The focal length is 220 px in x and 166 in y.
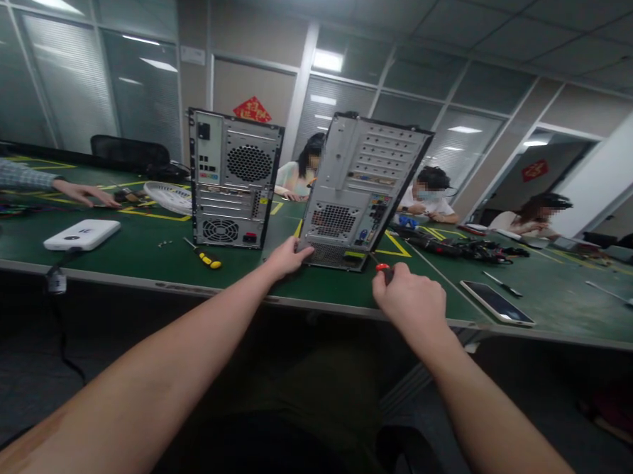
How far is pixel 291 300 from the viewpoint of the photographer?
1.358ft

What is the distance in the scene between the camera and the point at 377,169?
43.1 centimetres

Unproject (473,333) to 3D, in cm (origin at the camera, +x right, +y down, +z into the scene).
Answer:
(36.0, 29.4, 50.0)

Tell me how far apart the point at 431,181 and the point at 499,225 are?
85.1 cm

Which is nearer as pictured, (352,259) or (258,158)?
(258,158)

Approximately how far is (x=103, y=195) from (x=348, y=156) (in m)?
0.72

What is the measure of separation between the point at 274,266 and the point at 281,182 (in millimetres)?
1270

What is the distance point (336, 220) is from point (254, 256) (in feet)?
0.86

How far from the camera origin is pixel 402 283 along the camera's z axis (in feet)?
1.03

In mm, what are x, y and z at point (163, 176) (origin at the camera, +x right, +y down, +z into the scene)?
(-772, -403, 1150)

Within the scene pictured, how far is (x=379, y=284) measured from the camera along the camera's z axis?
1.138ft

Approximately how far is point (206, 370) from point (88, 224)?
0.52m

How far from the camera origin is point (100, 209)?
0.67 metres

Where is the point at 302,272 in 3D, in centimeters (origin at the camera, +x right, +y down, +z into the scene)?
(-3.4, 11.6, 54.3)

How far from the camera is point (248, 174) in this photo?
477 mm

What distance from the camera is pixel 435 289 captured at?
0.30 m

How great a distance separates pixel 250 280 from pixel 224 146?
0.34m

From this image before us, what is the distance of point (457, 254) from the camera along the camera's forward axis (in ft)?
2.61

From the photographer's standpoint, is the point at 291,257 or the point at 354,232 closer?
the point at 291,257

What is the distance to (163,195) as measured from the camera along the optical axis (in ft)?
2.34
